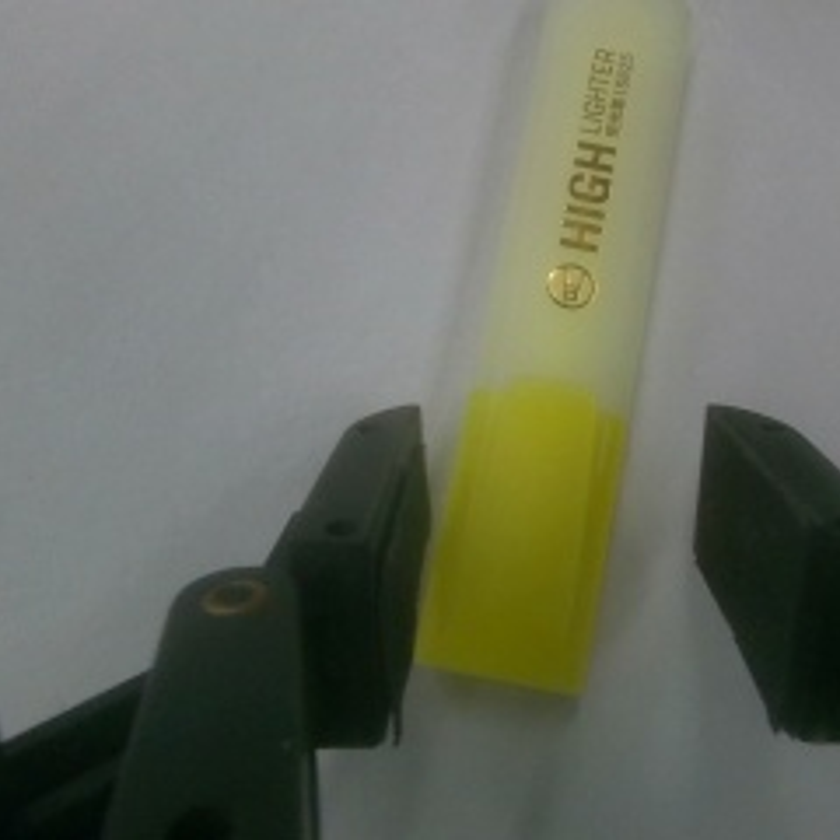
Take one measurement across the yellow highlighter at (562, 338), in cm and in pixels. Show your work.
Real size ≈ 2.8 cm
Opposite edges: (477, 324), (643, 352)
Apparent size = √((643 - 477)² + (352 - 324)²) = 168 px
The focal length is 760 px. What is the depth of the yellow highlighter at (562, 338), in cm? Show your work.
Distance = focal length · real size / apparent size = 760 · 2.8 / 168 = 12.7 cm
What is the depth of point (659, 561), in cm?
12.3
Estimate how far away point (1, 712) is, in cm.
11.0
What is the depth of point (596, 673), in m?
0.12
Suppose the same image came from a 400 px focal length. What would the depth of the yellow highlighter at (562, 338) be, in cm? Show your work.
Distance = focal length · real size / apparent size = 400 · 2.8 / 168 = 6.7 cm
